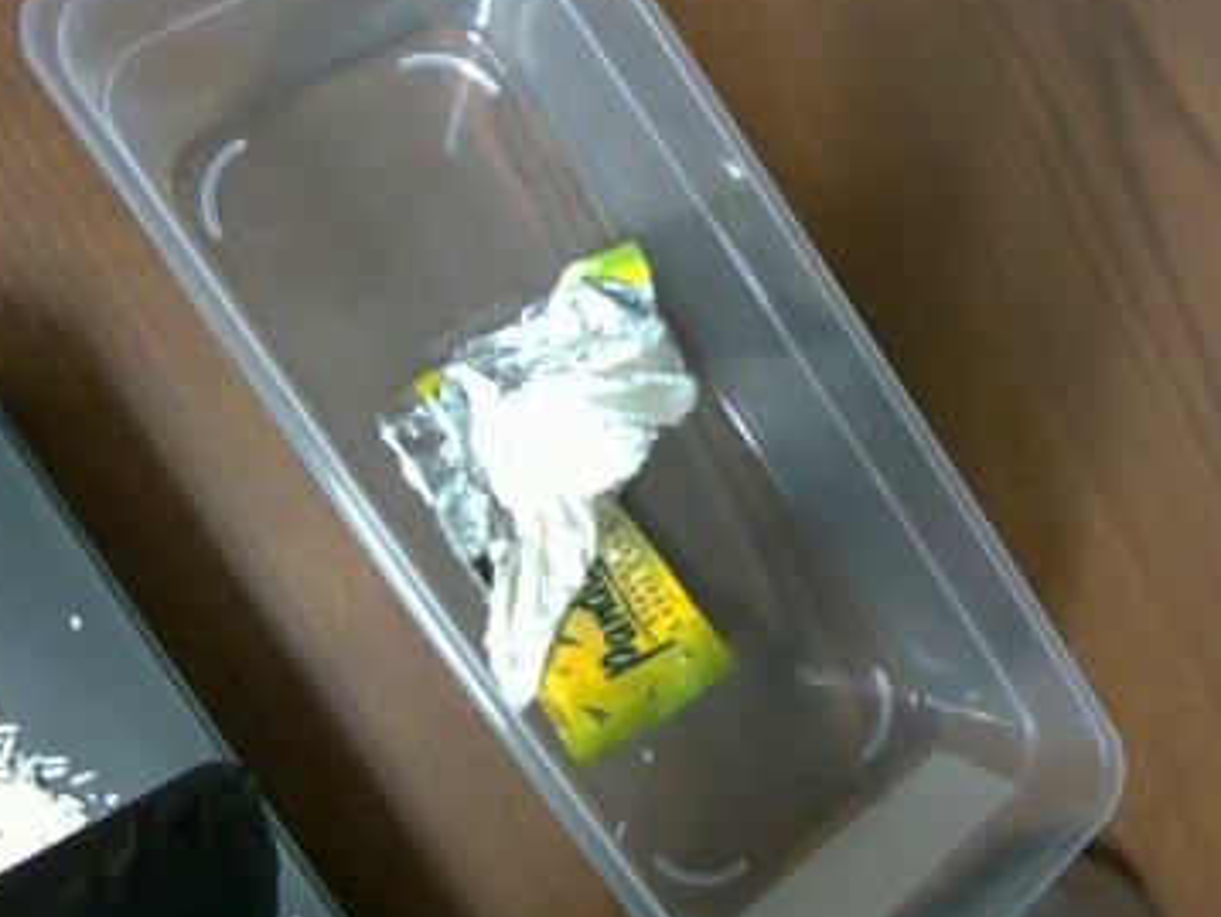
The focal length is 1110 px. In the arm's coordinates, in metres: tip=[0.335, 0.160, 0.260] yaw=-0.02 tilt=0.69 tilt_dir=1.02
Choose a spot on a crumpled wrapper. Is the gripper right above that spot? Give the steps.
Crumpled wrapper: at (557, 495)
Spot straight below the gripper: (450, 647)
Offset right in the picture ≈ 0.028 m
Offset up in the picture ≈ 0.042 m
Picture right, in the arm's axes = (cos(yaw), sin(yaw)) = (cos(-0.02), sin(-0.02)) = (1.000, -0.020)
Picture up, in the arm's axes = (-sin(yaw), cos(yaw)) = (0.020, 1.000)
Move = offset right × picture right + offset up × picture up = 0.028 × (1.000, -0.020) + 0.042 × (0.020, 1.000) = (0.029, 0.041) m
New position = tip + move = (0.335, 0.160) + (0.029, 0.041) = (0.364, 0.201) m
Length of the move = √(0.029² + 0.041²) = 0.050 m
Lined up (within 0.02 m)? 0.050 ≥ 0.02, so no
